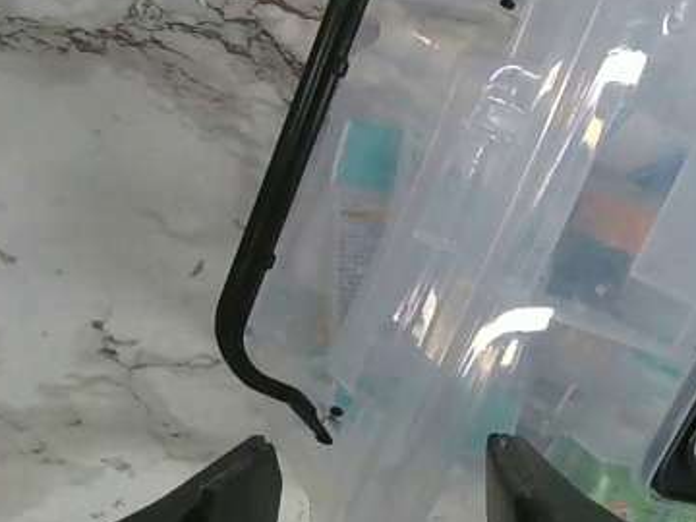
Query: Do we move right or left to line up with the black handle at (x=325, y=70)?
Result: Left
Query: find the forward offset of the black handle at (x=325, y=70) from the fingertips along the approach axis
[metres] No need to be exact.
Result: About 0.08 metres
